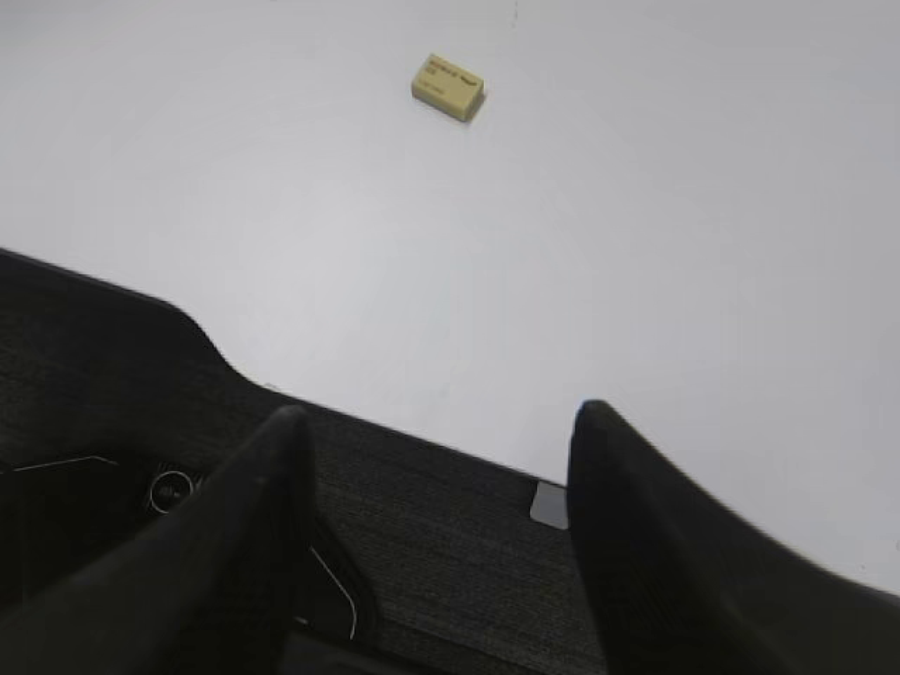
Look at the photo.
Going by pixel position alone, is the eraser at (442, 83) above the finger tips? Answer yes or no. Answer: yes
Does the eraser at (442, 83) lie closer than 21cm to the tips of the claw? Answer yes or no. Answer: no
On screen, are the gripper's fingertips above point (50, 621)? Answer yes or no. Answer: yes
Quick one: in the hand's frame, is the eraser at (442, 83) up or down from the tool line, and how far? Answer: up: 3.3cm
